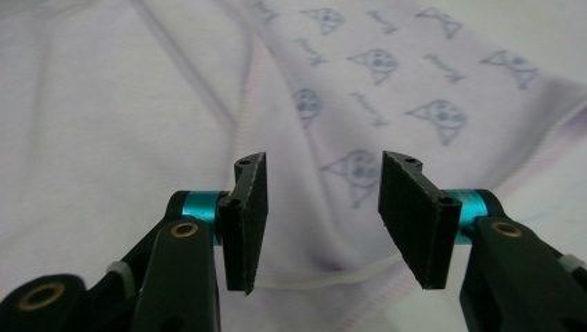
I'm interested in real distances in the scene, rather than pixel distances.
Between pixel column 161, row 69 and pixel column 205, row 252, the distance is 19 cm.
Pixel column 205, row 252 has a depth from the camera of 6 cm.
The range from the camera to pixel column 209, row 241 is 7 cm.
